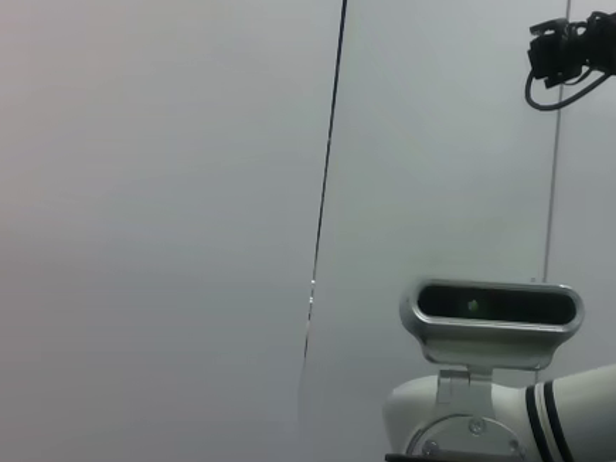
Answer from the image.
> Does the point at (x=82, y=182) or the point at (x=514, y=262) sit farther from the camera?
the point at (x=514, y=262)
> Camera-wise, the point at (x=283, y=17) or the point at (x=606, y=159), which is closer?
the point at (x=283, y=17)
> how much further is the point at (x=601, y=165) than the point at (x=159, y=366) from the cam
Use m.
about 0.56 m
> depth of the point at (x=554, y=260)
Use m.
about 1.33 m
